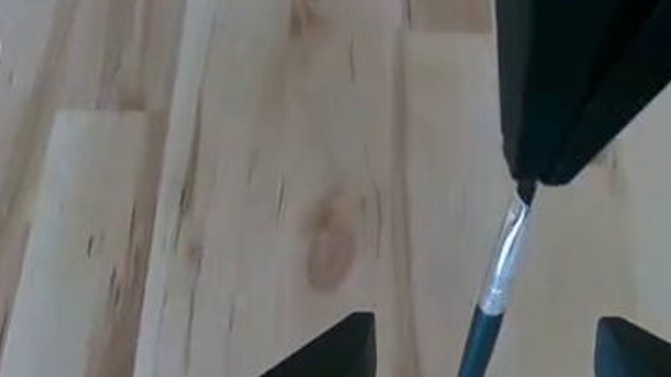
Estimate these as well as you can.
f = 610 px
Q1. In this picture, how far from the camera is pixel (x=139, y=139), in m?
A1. 0.253 m

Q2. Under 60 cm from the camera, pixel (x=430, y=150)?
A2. yes

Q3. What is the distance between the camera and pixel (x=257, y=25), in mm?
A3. 272 mm

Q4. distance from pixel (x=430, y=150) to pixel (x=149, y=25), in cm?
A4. 13.0 cm

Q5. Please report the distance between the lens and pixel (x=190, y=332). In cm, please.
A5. 21.9 cm

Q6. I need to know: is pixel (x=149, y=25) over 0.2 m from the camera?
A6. yes

